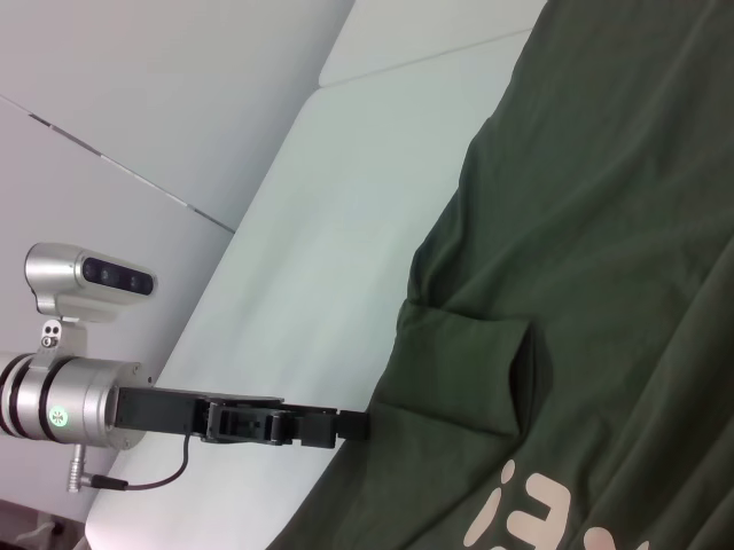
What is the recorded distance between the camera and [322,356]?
0.564 m

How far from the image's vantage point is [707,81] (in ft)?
1.252

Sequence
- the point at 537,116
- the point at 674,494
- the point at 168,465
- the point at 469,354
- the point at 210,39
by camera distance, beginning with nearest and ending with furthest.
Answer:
the point at 674,494 → the point at 469,354 → the point at 537,116 → the point at 168,465 → the point at 210,39

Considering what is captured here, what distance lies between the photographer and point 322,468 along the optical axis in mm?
497

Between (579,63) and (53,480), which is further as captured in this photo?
(53,480)

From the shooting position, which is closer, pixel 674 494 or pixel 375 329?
pixel 674 494

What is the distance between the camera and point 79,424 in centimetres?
43.2

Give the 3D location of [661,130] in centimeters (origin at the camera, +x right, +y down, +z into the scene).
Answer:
(15.9, -8.2, 38.9)

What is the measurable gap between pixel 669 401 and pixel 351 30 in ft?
2.252

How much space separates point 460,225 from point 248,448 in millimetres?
267

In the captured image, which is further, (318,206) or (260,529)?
(318,206)

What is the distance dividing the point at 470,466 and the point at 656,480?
0.109 meters

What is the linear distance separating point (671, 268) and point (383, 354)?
218mm

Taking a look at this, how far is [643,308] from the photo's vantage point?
0.345 m

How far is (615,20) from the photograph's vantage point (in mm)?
469

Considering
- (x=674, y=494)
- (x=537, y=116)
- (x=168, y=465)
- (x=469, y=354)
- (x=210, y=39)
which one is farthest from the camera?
(x=210, y=39)

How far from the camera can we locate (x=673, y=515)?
286 millimetres

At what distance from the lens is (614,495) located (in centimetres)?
30.3

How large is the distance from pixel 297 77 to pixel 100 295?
1.740ft

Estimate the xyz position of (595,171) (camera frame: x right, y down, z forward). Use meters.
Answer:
(0.132, -0.063, 0.416)

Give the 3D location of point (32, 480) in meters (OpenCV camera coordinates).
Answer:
(-0.382, 0.229, 0.786)

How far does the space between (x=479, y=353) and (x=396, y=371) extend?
69 mm

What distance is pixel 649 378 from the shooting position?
1.065ft
